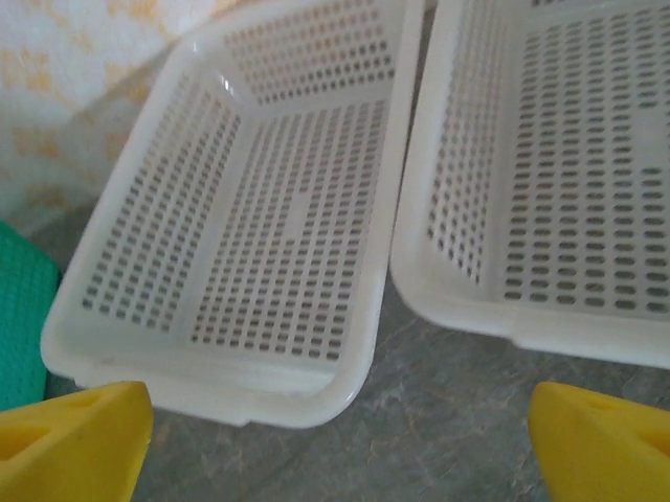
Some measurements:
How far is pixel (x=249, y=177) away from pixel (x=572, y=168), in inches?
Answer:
They're about 11.7 inches apart.
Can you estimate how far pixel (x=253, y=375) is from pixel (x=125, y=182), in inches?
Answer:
Just about 7.9 inches.
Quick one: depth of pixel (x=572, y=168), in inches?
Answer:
11.5 inches.
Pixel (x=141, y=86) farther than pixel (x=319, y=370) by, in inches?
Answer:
It's 5.7 inches deeper.
